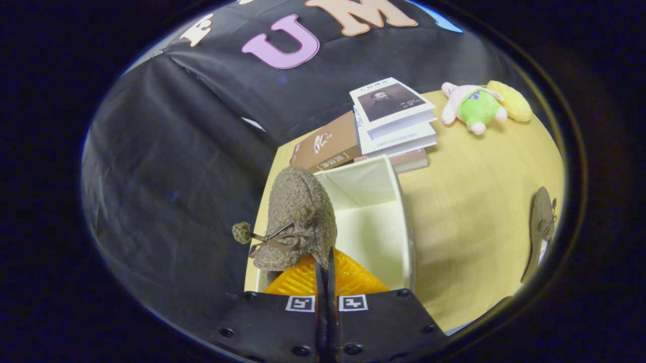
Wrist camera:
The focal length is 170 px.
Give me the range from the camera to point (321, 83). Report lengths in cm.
61.8 cm
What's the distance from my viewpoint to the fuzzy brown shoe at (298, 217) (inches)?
4.8 in
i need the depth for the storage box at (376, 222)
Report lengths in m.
0.308 m
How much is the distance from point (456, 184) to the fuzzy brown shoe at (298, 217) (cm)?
32.5 cm
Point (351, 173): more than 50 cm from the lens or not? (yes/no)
no
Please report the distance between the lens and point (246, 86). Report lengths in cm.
61.3 cm
